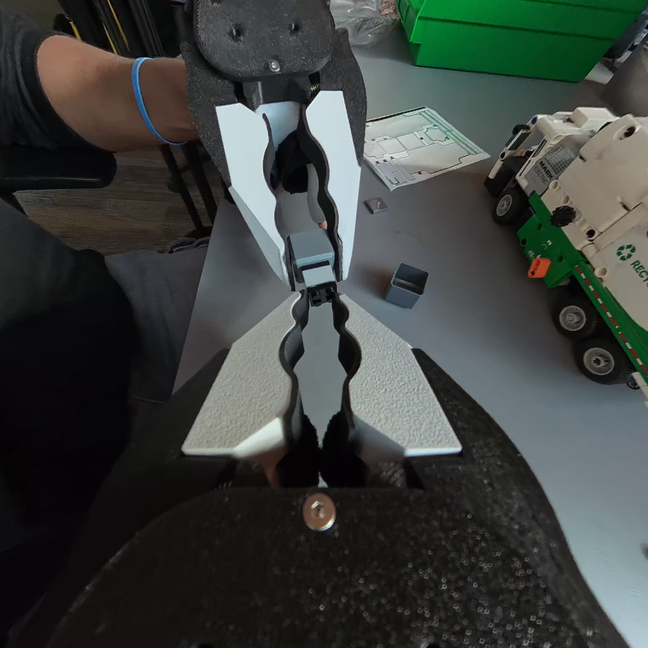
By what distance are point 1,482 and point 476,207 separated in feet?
1.39

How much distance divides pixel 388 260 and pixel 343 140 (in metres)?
0.10

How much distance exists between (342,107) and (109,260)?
15.01 inches

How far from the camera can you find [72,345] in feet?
0.82

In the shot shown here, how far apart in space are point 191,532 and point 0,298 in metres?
0.29

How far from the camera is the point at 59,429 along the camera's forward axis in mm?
216

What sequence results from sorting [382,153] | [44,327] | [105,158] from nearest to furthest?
[44,327] < [382,153] < [105,158]

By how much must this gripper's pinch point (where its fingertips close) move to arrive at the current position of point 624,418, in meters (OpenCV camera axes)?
(0.194, 0.076, 0.023)

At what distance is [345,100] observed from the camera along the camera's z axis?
0.492 feet

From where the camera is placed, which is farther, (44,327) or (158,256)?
(158,256)

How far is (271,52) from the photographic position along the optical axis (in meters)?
0.14

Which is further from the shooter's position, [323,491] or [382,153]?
[382,153]

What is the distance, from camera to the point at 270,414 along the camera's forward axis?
0.07 metres

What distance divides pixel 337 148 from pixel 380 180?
0.14m

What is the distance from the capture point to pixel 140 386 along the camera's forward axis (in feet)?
1.01

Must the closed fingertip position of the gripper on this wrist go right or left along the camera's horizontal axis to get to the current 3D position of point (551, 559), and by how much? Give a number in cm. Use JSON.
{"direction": "right", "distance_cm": 4.0}

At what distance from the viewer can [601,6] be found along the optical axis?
1.128 feet

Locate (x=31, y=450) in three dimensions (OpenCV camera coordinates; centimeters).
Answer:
(-21.0, 9.0, 19.5)

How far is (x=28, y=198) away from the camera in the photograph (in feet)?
3.98

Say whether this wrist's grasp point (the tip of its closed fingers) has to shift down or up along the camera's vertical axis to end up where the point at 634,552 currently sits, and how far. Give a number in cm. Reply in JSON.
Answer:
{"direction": "down", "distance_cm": 13.4}

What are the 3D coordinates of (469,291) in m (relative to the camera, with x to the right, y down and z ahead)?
(0.115, -0.026, 0.215)

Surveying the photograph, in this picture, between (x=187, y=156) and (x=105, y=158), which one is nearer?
(x=105, y=158)

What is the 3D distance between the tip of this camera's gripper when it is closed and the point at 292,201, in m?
0.14

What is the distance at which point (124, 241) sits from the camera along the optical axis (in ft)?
3.76

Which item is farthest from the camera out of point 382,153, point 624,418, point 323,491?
point 382,153

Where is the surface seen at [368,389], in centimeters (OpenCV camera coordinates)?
(1.3, 1.9, 7.9)

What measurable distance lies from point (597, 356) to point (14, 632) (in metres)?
0.44
